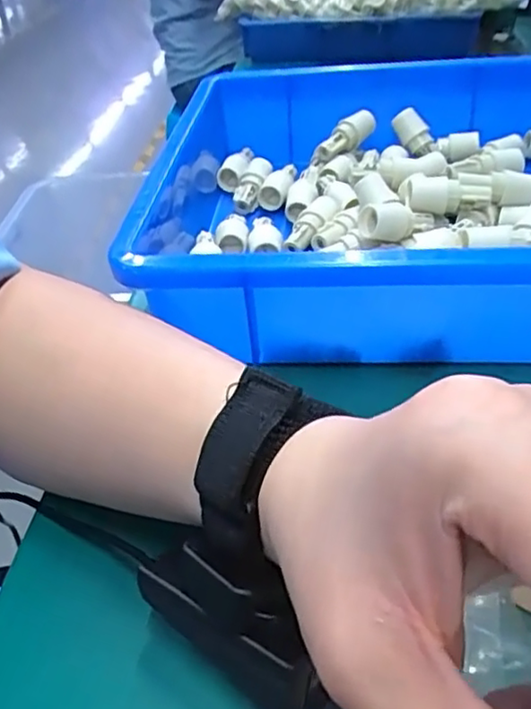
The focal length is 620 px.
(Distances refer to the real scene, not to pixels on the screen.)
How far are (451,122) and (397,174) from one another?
167mm

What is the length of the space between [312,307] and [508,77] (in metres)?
0.31

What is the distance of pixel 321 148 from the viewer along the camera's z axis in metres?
0.48

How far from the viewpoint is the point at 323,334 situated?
0.32 m

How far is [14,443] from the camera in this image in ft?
0.91

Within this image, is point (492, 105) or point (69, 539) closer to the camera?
point (69, 539)

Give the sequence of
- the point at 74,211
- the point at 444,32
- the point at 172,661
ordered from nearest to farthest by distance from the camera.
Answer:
1. the point at 172,661
2. the point at 444,32
3. the point at 74,211

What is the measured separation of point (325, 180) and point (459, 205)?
0.11m

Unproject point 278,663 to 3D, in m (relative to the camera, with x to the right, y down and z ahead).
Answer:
(0.004, 0.089, 0.179)

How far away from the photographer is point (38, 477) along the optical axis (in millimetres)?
278

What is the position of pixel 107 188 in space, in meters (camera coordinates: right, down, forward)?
(-0.370, -0.387, 1.450)

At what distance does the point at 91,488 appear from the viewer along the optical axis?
10.50 inches

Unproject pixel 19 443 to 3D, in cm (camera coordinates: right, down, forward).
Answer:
(-11.0, 4.0, 27.6)

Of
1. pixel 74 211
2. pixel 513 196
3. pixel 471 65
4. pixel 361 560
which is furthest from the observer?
pixel 74 211

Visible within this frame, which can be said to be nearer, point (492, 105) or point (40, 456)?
point (40, 456)

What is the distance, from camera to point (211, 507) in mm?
191

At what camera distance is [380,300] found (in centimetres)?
29.2

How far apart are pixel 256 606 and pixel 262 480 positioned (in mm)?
40

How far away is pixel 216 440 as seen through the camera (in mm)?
193

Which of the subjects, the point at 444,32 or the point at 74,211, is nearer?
the point at 444,32

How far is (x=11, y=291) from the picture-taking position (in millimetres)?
300

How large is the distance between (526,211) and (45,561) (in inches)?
13.60

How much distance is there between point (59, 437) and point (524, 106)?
0.46 meters
